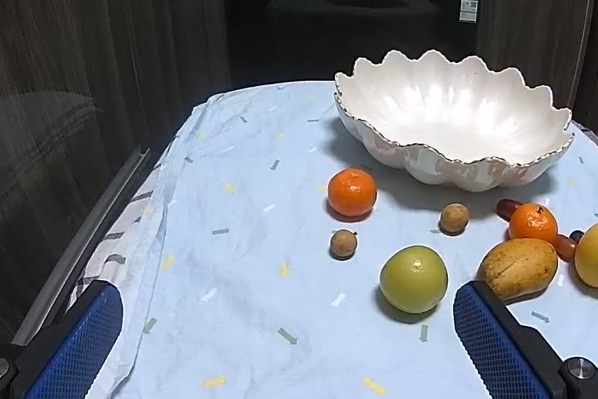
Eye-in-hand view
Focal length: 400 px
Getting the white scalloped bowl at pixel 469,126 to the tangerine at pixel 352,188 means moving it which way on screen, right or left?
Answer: left
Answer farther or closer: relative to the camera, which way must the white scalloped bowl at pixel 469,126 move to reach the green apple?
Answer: closer
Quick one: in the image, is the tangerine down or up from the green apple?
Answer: up
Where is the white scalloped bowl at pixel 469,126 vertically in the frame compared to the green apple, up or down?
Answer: up
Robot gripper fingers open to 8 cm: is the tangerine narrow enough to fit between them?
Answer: yes
